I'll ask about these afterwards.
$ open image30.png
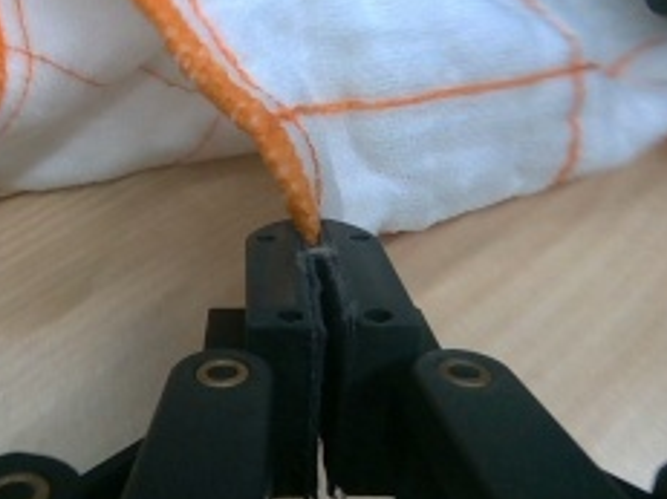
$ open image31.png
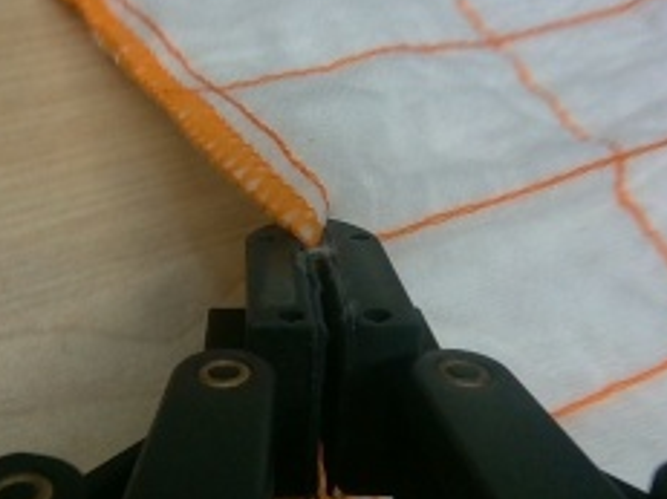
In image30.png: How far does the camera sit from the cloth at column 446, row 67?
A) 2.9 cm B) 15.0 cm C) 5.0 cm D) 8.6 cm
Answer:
B)
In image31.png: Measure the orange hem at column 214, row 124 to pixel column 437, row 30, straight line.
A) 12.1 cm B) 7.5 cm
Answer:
B)
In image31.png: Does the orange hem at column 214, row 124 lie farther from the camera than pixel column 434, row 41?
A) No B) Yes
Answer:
A)
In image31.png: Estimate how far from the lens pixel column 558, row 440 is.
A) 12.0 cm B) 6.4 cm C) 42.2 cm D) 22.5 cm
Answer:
B)
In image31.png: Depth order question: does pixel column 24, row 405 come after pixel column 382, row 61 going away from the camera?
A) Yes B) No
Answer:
B)
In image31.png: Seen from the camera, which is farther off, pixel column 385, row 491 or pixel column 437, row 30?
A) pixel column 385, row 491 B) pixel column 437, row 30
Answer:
B)
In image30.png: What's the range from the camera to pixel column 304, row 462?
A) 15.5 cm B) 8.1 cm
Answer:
B)
